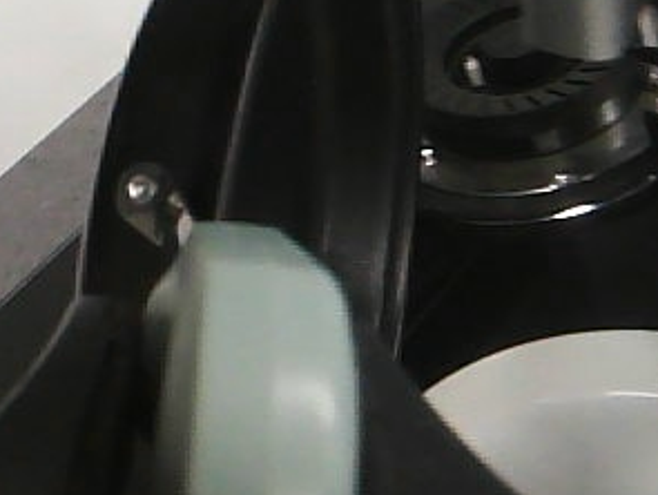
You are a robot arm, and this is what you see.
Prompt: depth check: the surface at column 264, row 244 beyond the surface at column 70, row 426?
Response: yep

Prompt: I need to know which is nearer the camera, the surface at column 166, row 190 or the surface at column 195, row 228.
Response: The surface at column 195, row 228, by the look of it.

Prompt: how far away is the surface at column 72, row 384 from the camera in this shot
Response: The depth is 9.5 centimetres.

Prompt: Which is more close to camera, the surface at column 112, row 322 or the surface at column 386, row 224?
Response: the surface at column 112, row 322

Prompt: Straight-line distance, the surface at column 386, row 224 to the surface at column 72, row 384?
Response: My estimate is 20.2 centimetres.

